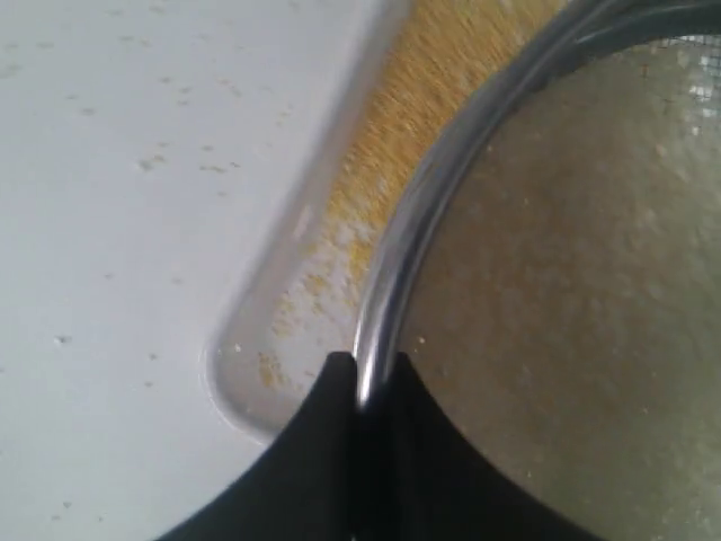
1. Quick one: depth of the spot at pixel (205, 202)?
20.7 cm.
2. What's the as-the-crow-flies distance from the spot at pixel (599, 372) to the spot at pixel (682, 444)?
3.4 cm.
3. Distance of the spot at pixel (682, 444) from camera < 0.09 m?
No.
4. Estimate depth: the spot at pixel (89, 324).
20.0 cm.
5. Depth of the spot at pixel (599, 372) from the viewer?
15.7 cm.
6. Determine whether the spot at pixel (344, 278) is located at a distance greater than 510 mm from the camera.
No.
